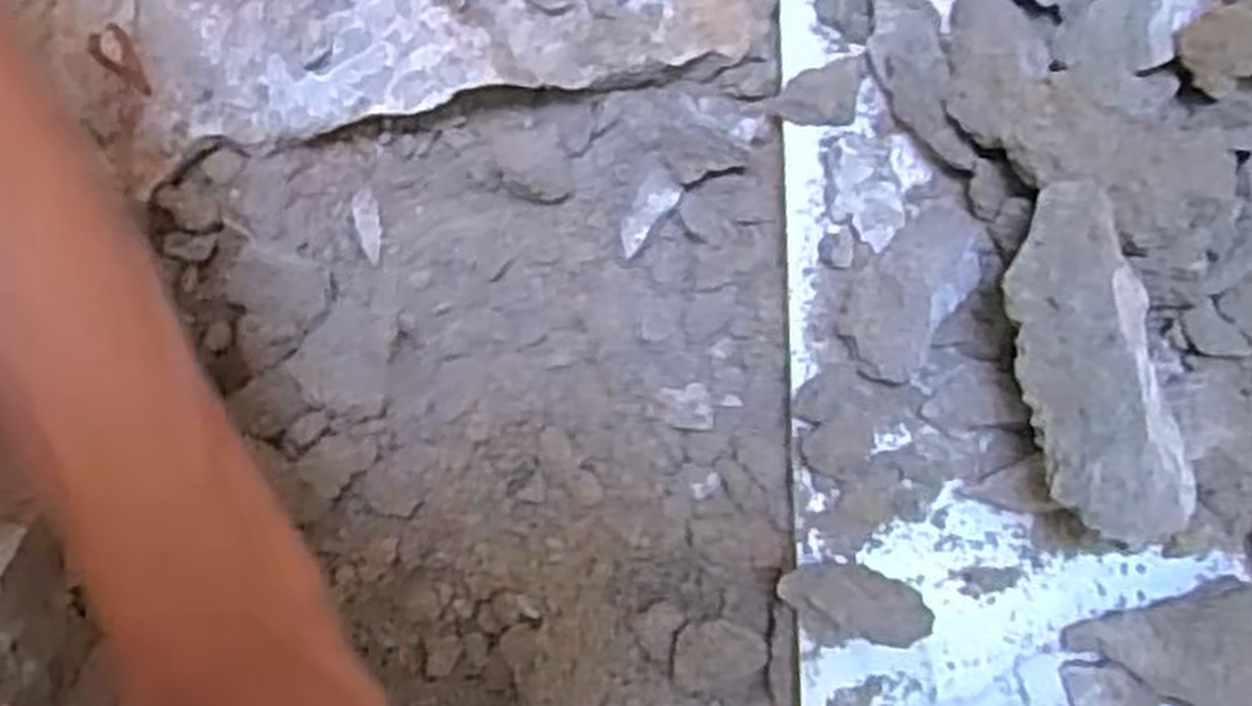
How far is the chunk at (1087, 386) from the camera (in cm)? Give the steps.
Endpoints: (1044, 189), (1136, 546)
Real size ~ 12.2 cm
Apparent size = sqrt((1136 - 1044)**2 + (546 - 189)**2) = 369 px
Focal length ~ 1110 px
Depth = focal length * real size / apparent size = 1110 * 12.2 / 369 = 36.7 cm
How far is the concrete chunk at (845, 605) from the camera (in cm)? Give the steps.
Endpoints: (780, 599), (927, 606)
Real size ~ 5.4 cm
Apparent size = sqrt((927 - 780)**2 + (606 - 599)**2) = 147 px
Depth = focal length * real size / apparent size = 1110 * 5.4 / 147 = 40.8 cm
